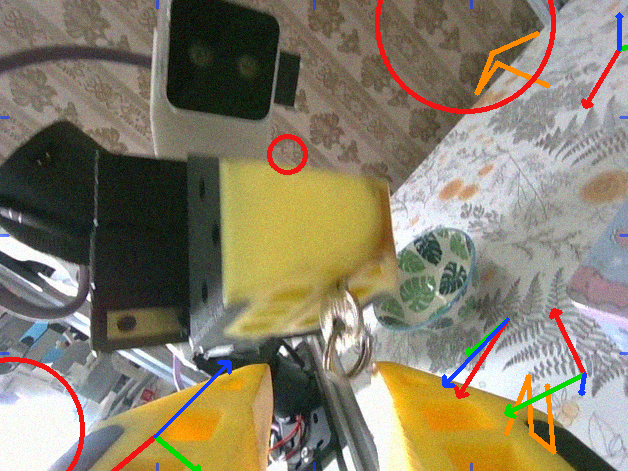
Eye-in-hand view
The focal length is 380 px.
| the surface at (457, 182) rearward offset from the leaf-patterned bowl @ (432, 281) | 12.5 centimeters |
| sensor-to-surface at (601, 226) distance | 32.5 centimeters |
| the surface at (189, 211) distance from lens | 11.7 centimeters |
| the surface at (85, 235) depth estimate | 18.1 centimeters |
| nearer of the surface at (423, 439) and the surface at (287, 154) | the surface at (423, 439) |
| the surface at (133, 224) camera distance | 12.7 centimeters |
